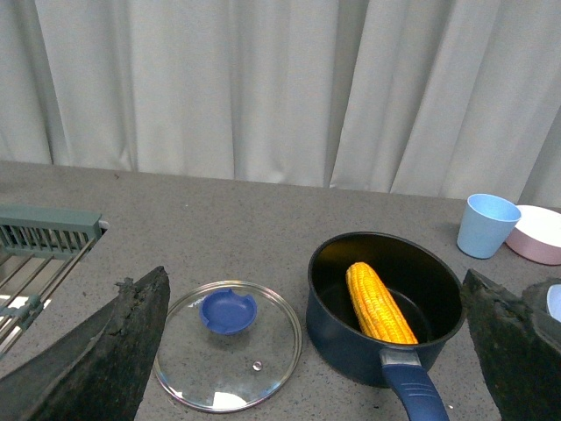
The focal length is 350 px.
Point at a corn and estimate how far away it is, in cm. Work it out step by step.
Position in the image: (379, 303)
Opposite edges: (358, 319), (393, 299)
Size in pixels = √((393 - 358)² + (319 - 299)²) = 40 px
Physical size ≈ 4.5 cm
Distance = focal length × physical size / size in pixels = 350 × 4.5 / 40 = 39.4 cm
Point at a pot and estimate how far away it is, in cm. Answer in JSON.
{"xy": [337, 332], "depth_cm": 34.4}
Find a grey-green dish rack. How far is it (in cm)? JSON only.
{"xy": [44, 232], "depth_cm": 60.3}
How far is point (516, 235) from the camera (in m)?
0.56
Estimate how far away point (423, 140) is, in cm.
63.6
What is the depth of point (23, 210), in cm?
59.7
